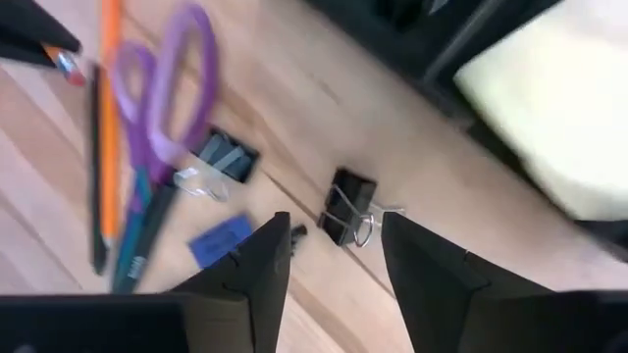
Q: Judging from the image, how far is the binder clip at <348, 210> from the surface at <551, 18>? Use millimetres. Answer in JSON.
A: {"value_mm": 110}
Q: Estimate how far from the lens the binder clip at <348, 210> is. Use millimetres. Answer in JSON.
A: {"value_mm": 155}
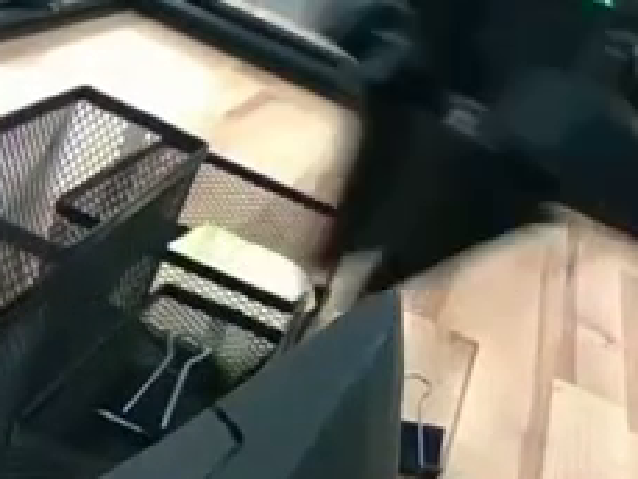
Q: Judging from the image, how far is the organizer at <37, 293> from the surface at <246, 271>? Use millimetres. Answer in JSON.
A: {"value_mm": 141}
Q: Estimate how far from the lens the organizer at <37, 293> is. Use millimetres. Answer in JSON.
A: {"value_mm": 283}
